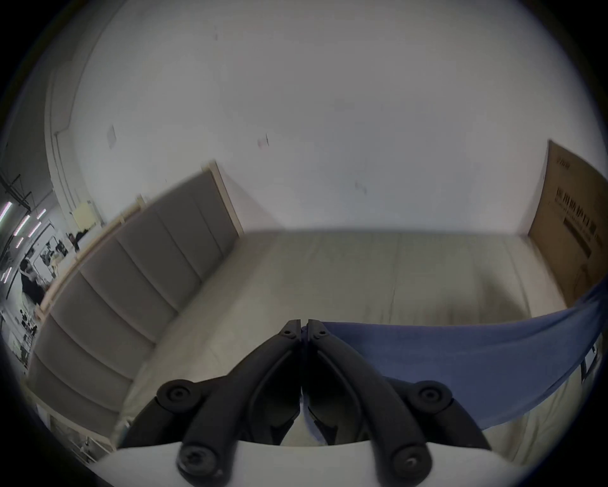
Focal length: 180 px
Question: Do you have the beige mattress in sight? Write 1 for yes and 0 for no.
Answer: 1

Question: Guess how far the spot at column 337, row 230 is from the lens. Tell me briefly.
Answer: The spot at column 337, row 230 sits about 68.2 cm away.

